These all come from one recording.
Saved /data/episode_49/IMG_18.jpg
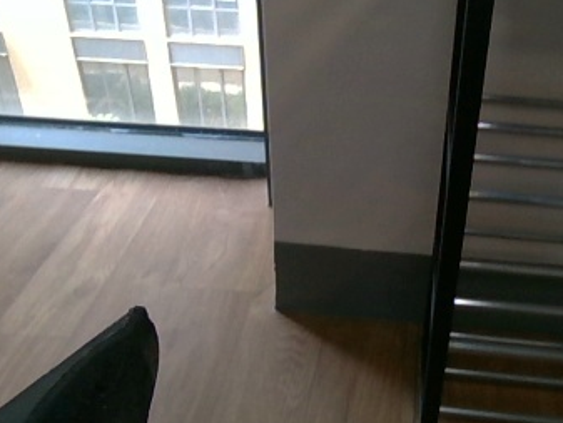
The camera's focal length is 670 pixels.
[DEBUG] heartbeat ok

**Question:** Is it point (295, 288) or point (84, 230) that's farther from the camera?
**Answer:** Farther: point (84, 230)

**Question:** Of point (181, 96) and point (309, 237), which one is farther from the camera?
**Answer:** It's point (181, 96).

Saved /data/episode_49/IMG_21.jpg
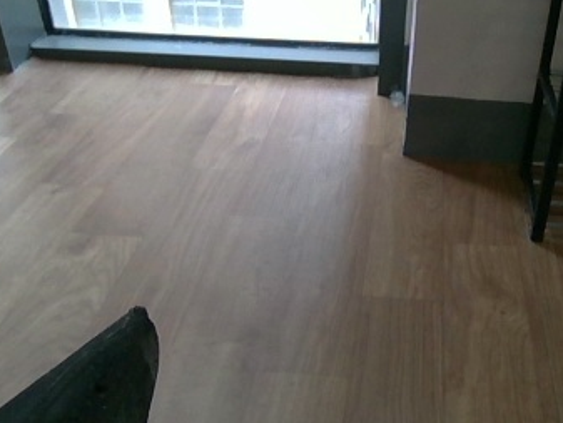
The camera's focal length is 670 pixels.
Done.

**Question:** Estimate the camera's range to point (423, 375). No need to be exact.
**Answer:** The camera is 718 mm from point (423, 375).

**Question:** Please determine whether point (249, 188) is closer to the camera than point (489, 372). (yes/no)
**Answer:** No.

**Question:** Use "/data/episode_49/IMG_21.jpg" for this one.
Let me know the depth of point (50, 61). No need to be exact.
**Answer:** Estimated at 1561 mm.

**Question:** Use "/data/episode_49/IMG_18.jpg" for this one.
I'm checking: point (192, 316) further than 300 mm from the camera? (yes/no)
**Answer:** Yes.

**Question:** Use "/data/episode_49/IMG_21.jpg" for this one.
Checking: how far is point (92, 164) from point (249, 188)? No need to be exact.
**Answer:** Somewhere around 287 mm.

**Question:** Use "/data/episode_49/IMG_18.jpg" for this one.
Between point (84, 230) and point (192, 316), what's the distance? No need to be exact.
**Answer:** They're about 309 mm apart.

